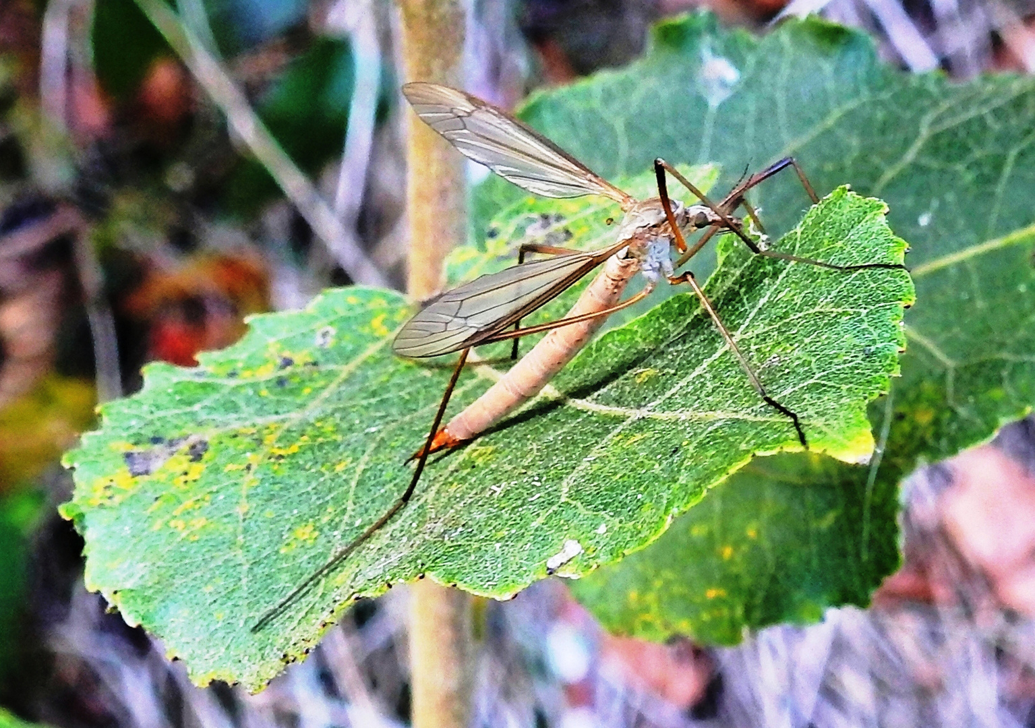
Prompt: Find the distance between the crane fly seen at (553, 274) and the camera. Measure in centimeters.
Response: about 10.6 cm

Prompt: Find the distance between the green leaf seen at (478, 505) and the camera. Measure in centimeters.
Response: about 8.8 cm

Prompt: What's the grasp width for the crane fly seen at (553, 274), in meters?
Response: about 0.040 m

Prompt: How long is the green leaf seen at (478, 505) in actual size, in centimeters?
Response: about 5.4 cm

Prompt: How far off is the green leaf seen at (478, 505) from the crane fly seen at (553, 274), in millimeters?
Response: about 24 mm

